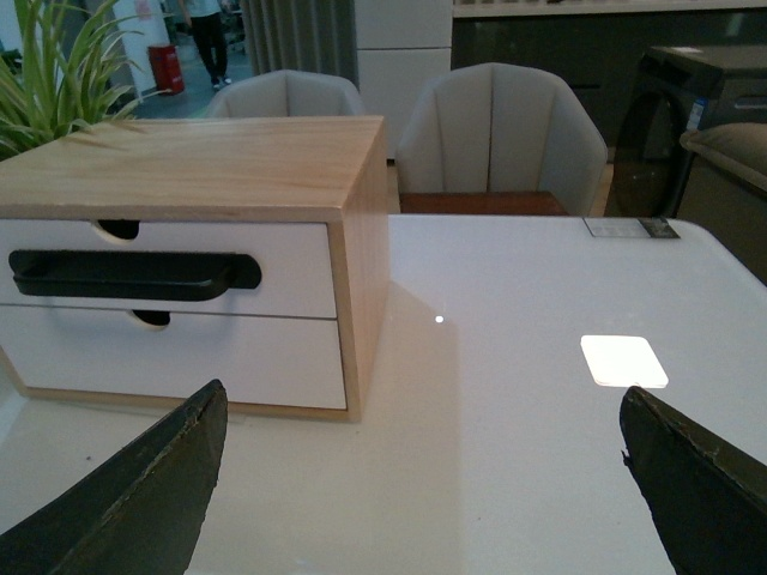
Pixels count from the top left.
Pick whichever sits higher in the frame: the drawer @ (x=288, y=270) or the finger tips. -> the drawer @ (x=288, y=270)
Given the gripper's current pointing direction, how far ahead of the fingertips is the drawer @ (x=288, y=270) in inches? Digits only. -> 9.3
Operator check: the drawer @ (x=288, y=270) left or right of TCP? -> left
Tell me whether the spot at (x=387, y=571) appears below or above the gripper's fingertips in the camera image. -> below
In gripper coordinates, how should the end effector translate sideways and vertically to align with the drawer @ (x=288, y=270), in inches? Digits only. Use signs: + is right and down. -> -3.1, 3.6
